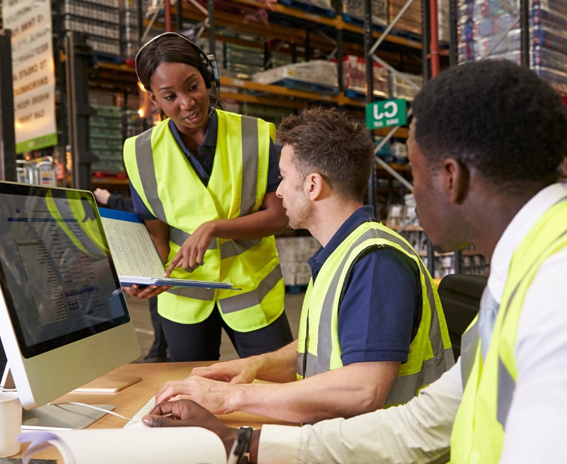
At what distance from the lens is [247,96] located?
19.0ft

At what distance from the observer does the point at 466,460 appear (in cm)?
87

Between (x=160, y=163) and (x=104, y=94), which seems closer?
(x=160, y=163)

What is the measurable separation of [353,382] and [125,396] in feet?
2.19

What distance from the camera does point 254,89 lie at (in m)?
5.75

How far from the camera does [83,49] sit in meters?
3.55

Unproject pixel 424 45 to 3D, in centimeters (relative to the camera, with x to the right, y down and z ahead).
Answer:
(98, -129, 421)

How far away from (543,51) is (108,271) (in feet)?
12.9

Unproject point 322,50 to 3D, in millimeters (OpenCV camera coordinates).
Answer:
(501, -2347, 7837)

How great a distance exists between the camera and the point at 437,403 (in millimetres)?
1097

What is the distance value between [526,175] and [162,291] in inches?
52.9

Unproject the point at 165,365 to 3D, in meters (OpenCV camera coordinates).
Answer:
(-0.37, 0.42, 1.91)

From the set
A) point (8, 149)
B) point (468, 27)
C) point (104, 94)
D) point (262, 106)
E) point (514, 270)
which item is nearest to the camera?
point (514, 270)

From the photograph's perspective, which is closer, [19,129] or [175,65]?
[175,65]

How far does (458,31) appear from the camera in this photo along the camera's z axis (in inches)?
187

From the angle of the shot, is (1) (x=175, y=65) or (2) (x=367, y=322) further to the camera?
(1) (x=175, y=65)

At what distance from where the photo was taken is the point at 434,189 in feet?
2.94

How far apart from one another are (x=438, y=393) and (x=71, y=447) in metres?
0.64

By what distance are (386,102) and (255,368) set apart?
309cm

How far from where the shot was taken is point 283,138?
163 centimetres

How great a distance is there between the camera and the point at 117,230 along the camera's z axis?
1885mm

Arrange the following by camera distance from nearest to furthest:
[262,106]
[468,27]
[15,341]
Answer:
[15,341] → [468,27] → [262,106]

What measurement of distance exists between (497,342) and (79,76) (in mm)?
3324
